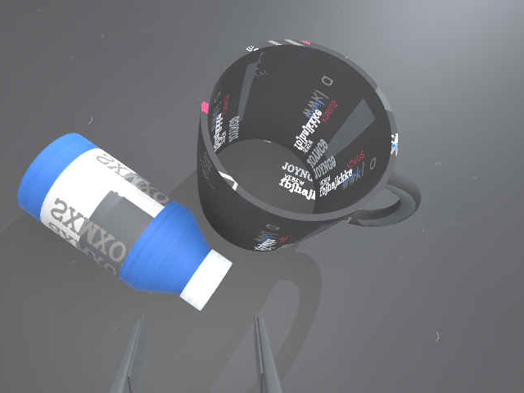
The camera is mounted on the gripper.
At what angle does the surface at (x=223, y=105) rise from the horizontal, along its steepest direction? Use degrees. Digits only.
87
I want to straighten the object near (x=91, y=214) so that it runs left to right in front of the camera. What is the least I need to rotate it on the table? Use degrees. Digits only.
32
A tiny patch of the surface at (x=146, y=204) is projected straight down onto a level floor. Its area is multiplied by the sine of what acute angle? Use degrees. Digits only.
68
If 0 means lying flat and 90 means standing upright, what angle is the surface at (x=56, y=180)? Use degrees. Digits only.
16
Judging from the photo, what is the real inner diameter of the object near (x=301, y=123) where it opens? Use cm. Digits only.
8.4
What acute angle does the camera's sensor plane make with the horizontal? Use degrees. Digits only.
23
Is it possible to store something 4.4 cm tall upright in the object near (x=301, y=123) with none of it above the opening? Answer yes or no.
Yes
